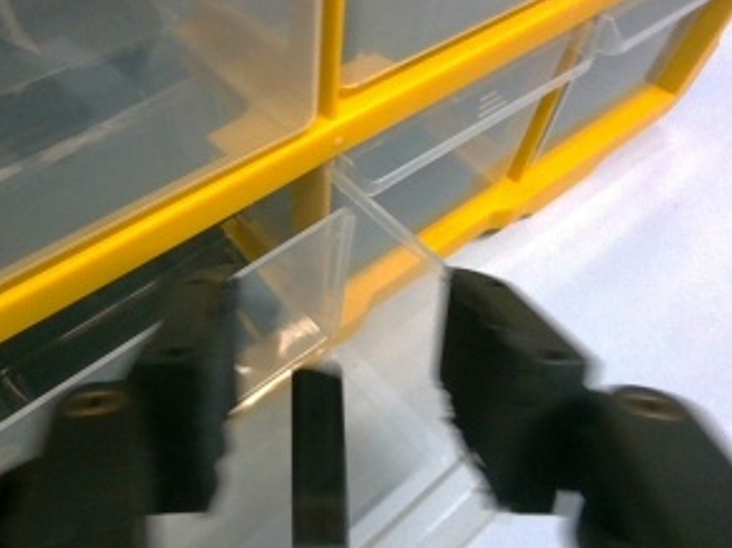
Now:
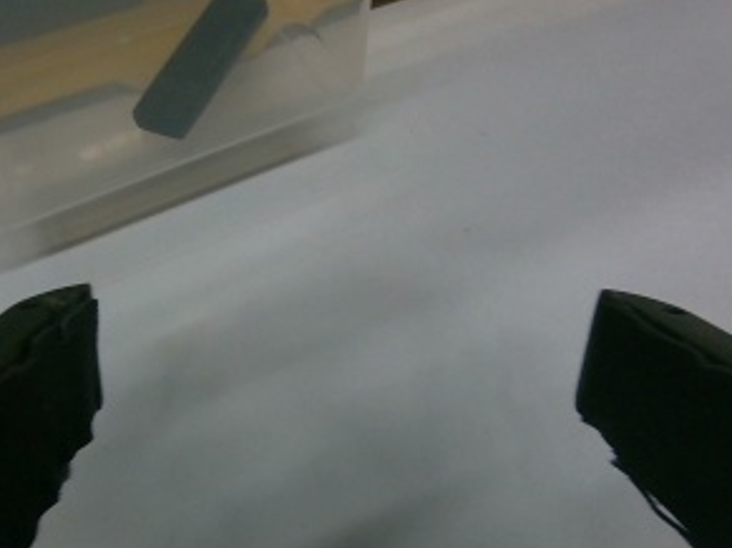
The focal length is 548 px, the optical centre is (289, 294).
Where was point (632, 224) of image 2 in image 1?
hidden
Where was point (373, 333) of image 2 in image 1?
out of view
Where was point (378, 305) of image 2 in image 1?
out of view
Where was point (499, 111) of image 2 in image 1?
hidden
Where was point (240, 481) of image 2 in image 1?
out of view
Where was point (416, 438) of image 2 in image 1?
out of view
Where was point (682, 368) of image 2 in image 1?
on the gripper
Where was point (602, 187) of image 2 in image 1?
hidden
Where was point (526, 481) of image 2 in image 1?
out of view
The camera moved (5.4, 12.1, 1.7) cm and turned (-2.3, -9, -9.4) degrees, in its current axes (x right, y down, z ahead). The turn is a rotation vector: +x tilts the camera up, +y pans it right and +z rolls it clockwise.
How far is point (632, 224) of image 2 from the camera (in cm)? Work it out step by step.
Match in image 1: hidden, so can't triangulate
Depth by eye ~ 16.4 cm
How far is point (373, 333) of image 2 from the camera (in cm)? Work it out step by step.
Match in image 1: out of view, so can't triangulate
Depth by eye ~ 14.9 cm
